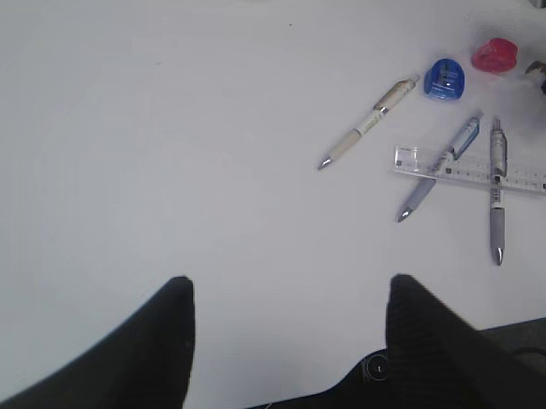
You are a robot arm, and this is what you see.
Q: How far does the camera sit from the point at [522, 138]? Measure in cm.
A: 47.5
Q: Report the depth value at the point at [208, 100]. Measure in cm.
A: 45.0
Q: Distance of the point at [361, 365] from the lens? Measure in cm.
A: 41.7
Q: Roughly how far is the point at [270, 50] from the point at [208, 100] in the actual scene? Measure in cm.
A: 8.5
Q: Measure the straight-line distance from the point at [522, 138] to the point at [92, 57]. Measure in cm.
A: 44.0
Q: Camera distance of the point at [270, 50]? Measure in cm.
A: 46.8
